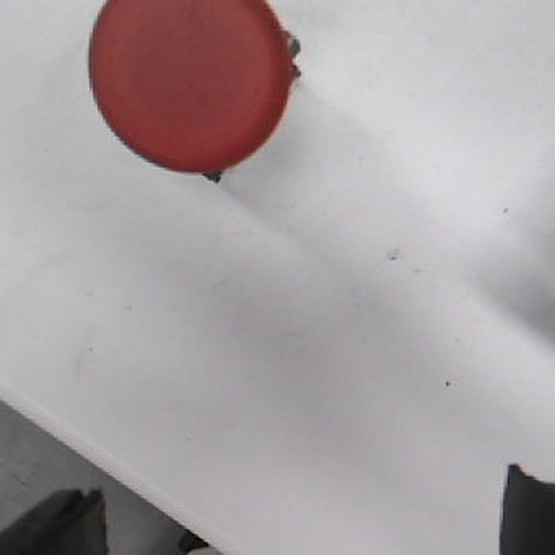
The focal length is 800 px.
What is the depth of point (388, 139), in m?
0.227
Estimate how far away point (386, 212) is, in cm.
23.1
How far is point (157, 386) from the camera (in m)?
0.240
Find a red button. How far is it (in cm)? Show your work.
Location: (191, 74)
Endpoints: (91, 86), (288, 86)
Apparent size = 288 - 91 = 197 px
Actual size ≈ 3.7 cm
Depth = focal length · actual size / apparent size = 800 · 3.7 / 197 = 15.0 cm
